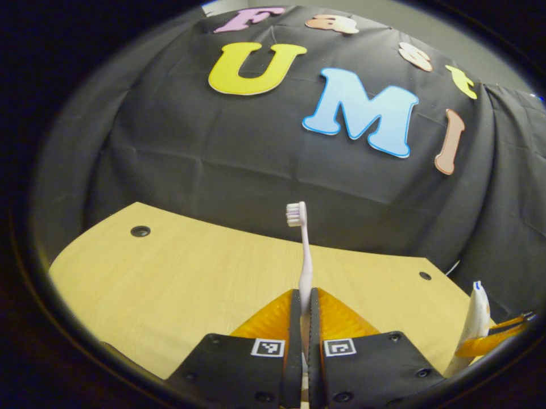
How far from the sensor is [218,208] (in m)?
0.673

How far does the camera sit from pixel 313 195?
2.054 ft

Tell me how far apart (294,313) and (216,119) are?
676 mm

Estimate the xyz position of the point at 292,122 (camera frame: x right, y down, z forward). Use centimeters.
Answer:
(5.6, -31.7, 56.4)

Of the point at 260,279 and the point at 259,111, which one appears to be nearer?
the point at 260,279

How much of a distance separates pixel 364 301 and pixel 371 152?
1.803 ft

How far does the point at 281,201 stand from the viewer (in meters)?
0.644

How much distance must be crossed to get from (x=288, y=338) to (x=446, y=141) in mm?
904

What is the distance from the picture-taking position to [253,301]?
292mm

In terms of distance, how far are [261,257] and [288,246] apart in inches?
4.17

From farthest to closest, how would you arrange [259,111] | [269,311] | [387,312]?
[259,111]
[387,312]
[269,311]

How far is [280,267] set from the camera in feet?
1.351

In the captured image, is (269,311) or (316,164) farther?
(316,164)

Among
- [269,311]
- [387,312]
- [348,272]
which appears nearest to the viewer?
[269,311]

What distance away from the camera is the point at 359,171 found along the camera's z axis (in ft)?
1.929

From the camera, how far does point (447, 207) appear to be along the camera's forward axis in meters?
0.503

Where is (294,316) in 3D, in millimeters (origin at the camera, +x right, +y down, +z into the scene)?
(10, 73, 85)

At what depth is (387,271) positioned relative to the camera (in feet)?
1.462

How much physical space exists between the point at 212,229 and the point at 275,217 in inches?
9.52

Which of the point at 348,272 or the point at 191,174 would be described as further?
the point at 191,174

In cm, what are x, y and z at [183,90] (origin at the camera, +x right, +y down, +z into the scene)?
(-38.3, -51.2, 52.6)

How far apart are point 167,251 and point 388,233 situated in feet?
2.550

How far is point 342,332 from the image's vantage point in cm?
6.5
